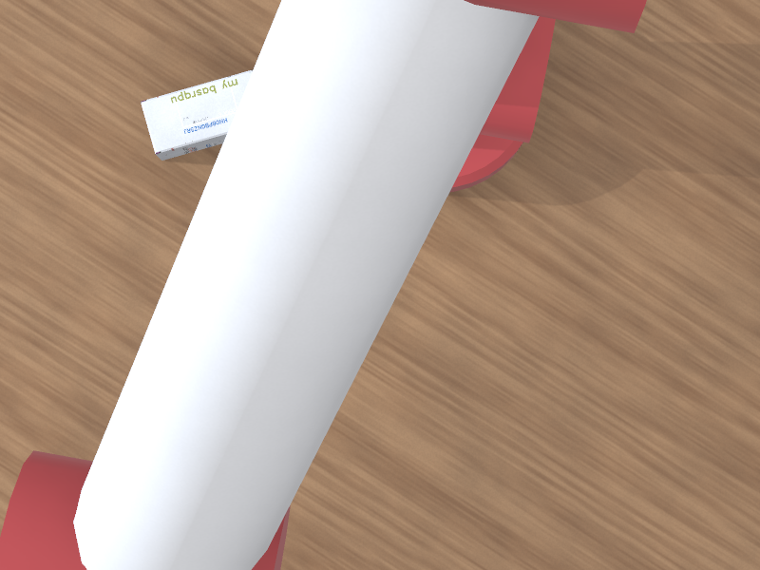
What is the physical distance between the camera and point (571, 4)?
49.4 centimetres

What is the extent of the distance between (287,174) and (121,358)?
22.09 inches

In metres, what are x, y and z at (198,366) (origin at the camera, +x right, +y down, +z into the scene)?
(-0.047, 0.021, 0.592)

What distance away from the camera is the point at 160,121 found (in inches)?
41.86

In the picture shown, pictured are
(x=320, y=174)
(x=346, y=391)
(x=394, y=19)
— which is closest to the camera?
(x=394, y=19)

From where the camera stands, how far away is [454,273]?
109.4cm

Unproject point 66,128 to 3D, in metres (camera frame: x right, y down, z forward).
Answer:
(-0.151, -0.076, 1.097)

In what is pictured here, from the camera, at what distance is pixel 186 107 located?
41.87 inches

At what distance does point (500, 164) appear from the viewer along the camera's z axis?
1064 mm

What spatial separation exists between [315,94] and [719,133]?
0.60m

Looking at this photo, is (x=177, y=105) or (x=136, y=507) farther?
(x=177, y=105)

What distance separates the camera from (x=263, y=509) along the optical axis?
2.069ft

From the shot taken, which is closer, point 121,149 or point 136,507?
point 136,507

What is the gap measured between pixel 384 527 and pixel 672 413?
0.15 metres

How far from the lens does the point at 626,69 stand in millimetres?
1098

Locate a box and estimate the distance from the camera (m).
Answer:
(194, 116), 1.063 m

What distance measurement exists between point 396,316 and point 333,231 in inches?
21.43

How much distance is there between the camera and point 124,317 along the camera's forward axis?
1093 millimetres
